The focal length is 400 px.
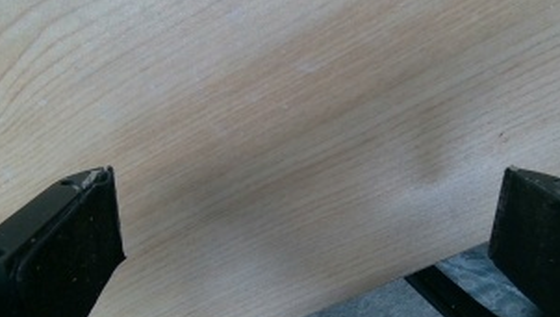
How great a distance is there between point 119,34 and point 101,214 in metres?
0.053

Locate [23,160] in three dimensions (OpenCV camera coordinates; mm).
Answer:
(-80, 1, 122)

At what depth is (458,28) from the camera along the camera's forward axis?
4.20 inches

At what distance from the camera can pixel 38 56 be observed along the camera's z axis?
112 millimetres

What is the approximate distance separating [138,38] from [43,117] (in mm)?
39

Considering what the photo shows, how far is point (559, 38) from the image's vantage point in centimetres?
10.6

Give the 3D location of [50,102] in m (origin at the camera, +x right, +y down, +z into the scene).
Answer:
(-0.068, -0.016, 0.116)

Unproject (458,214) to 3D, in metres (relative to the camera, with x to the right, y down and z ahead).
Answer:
(0.053, 0.017, 0.122)

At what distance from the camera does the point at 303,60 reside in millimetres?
110

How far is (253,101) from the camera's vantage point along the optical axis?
11.4cm

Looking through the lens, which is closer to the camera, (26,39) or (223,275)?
(26,39)

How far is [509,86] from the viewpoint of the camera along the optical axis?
11.0 cm

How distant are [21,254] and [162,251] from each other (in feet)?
0.234

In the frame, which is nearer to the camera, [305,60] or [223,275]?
[305,60]

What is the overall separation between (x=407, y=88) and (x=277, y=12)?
0.132 ft

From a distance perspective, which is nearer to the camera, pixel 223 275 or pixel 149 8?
pixel 149 8

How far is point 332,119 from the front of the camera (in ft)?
0.376

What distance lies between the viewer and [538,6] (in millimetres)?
105

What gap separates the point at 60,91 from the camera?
115mm

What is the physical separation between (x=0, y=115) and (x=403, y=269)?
133mm
